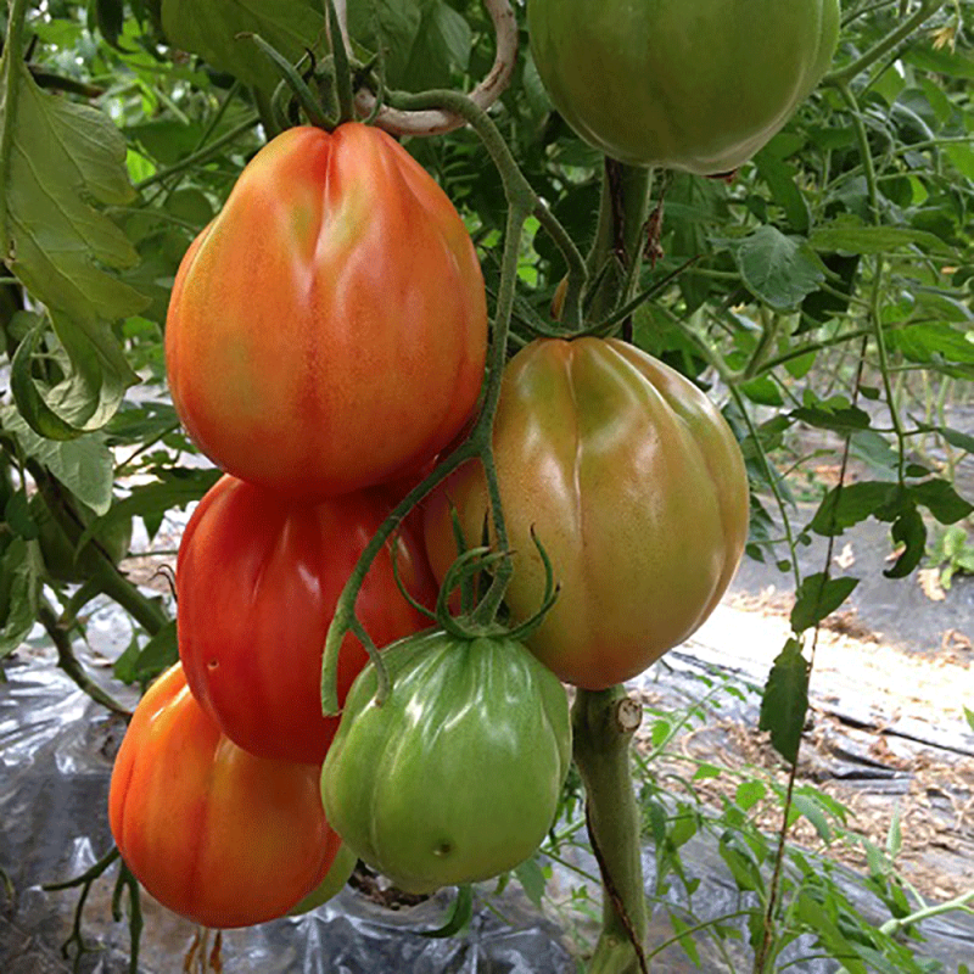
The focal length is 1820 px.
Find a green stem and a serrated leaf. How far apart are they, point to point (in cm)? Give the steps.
Green stem: pixel (878, 273), depth ≈ 79.6 cm
Serrated leaf: pixel (785, 700), depth ≈ 84.5 cm
Difference across the image ≈ 19.5 cm
Depth difference = 84.5 - 79.6 = 4.9 cm
Distance = sqrt(difference across the image^2 + depth difference^2) = sqrt(19.5^2 + 4.9^2) = 20.1 cm
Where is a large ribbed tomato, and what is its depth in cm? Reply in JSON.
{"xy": [326, 317], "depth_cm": 54.3}
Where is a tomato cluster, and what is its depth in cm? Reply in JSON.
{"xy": [307, 497], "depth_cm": 58.7}
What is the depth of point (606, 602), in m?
0.574
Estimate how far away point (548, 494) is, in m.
0.574
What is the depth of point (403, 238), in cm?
55.2
